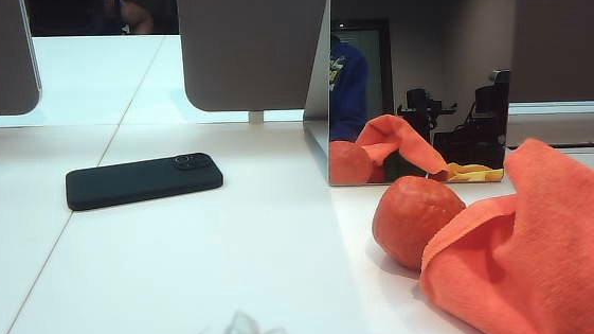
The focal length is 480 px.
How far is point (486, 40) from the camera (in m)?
0.510
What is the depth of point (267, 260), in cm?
40.6
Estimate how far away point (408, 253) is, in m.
0.375
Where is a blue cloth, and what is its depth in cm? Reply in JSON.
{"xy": [347, 112], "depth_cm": 51.7}
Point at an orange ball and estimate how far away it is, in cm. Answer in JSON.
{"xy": [416, 207], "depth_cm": 36.3}
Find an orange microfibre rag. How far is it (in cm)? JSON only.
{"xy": [388, 134], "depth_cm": 52.5}
